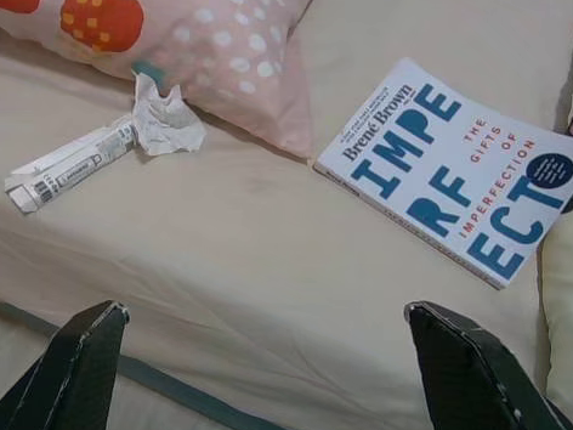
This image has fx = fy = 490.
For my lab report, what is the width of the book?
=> 7.9 inches
